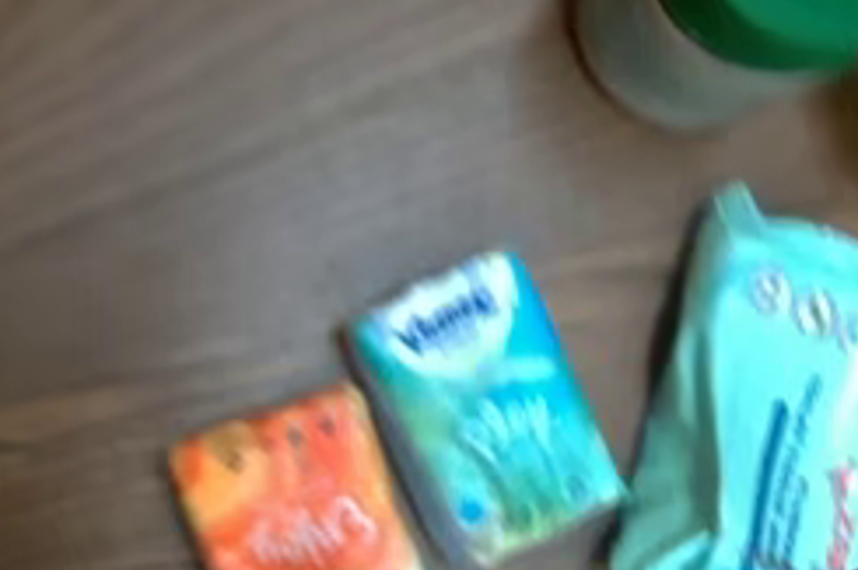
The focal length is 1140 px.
> If a card slides sideways across the lens and the teal tissue pack at pixel 457,351 is still visible after the teal wipes pack at pixel 789,400 is hidden, which side did the card come from, right or left?
(1) right
(2) left
(1) right
> Which side of the teal wipes pack at pixel 789,400 would you tap to send it toward the middle of the picture, left or right?
(1) right
(2) left
(1) right
